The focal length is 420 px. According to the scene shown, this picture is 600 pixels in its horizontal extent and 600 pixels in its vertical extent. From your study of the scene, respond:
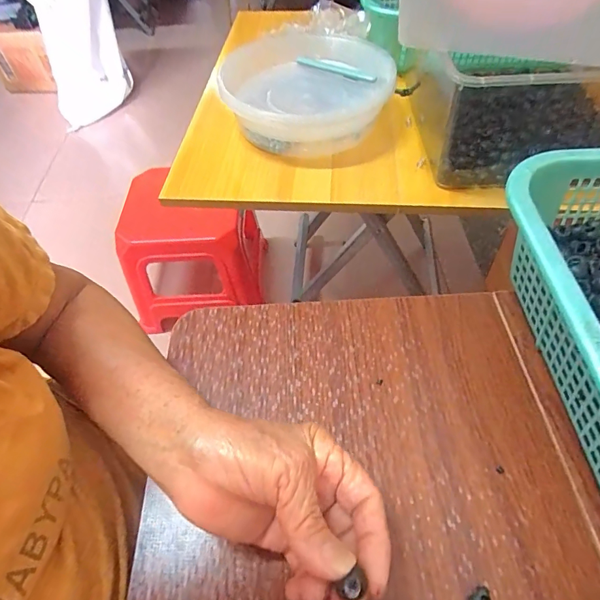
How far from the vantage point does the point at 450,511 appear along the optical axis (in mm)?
273

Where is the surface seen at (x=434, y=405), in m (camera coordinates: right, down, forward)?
(0.101, 0.079, 0.313)

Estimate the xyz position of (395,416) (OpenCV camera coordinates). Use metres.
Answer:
(0.071, 0.086, 0.309)

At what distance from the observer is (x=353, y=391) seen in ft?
1.054

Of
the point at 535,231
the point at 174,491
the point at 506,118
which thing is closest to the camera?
the point at 174,491

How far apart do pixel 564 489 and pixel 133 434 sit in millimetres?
278

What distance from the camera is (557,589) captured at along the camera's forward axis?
0.245 meters

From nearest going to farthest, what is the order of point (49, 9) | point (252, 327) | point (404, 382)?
1. point (404, 382)
2. point (252, 327)
3. point (49, 9)

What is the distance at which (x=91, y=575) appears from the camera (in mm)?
255

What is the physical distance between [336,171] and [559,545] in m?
0.440

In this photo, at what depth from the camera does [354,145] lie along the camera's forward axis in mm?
567

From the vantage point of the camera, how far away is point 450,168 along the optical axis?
1.649 feet

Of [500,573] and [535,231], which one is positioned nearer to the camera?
[500,573]

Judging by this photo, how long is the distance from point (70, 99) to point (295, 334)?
1.736 meters

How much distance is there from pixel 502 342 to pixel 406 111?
407 mm

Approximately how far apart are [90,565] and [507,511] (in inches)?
10.40

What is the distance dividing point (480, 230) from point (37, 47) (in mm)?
1731

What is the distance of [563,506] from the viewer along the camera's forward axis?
270mm

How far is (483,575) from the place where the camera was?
0.252 m

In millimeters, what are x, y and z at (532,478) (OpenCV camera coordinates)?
(156, 120, 281)

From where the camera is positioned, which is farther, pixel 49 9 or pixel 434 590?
pixel 49 9

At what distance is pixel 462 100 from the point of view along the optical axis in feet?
1.820

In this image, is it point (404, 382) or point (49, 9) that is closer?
point (404, 382)
